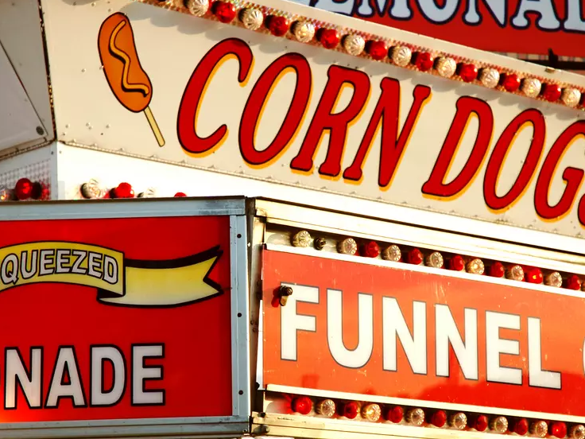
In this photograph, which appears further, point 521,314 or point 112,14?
point 521,314

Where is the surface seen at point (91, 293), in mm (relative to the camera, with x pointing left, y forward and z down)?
(737, 4154, 269)

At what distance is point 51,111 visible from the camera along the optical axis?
4379 millimetres

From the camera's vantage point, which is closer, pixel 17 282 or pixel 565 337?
pixel 17 282

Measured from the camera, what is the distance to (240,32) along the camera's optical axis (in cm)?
469

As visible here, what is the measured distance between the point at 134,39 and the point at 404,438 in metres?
1.98

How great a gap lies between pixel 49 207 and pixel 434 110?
192 cm

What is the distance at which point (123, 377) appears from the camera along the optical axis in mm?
4097

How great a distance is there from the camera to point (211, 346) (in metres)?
4.12

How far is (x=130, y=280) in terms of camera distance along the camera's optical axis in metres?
4.17

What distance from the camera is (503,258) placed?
5.36 m

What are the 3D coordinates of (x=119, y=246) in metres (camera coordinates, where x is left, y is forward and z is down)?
(0.64, 4.19, 0.10)

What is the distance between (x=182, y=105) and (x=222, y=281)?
2.84 feet

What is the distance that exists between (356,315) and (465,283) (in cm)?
69

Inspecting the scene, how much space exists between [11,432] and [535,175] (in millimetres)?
2901

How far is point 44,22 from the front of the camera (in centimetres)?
428

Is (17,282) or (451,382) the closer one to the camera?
(17,282)

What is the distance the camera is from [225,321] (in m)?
4.14

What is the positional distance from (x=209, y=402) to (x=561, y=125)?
99.5 inches

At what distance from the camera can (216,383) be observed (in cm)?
409

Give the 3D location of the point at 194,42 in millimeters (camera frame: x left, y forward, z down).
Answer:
(401, 4615, -722)
